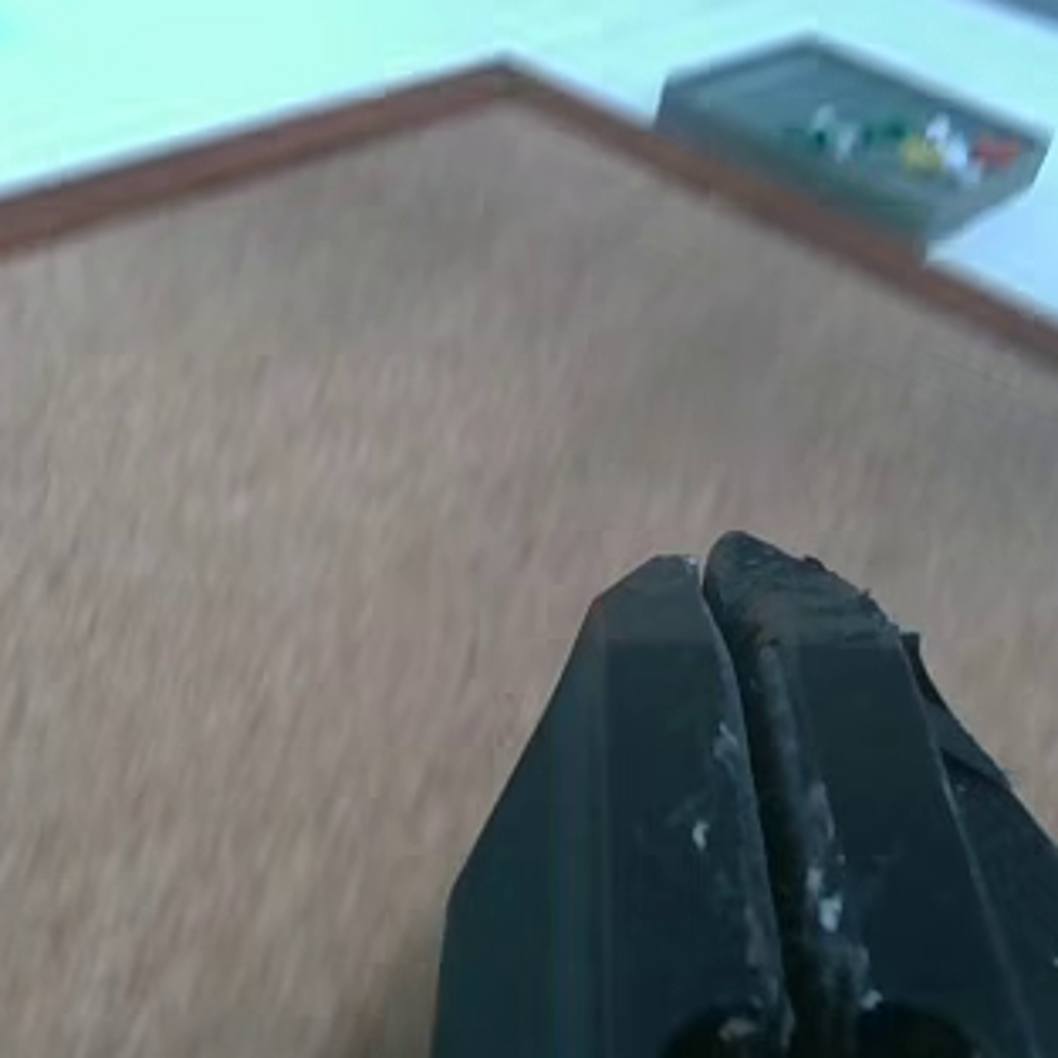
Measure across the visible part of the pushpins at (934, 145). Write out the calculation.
Real size: about 6.4 cm
Endpoints: (804, 121), (1017, 161)
Size in the image = sqrt((1017 - 804)^2 + (161 - 121)^2) = 217 px
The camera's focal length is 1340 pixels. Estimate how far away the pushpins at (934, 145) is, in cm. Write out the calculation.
Depth = focal length * real size / size in the image = 1340 * 6.4 / 217 = 39.5 cm
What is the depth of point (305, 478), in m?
0.206
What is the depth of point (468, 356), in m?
0.242
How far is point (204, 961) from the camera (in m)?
0.140
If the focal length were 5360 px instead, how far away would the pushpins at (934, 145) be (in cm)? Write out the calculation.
Depth = focal length * real size / size in the image = 5360 * 6.4 / 217 = 158.1 cm
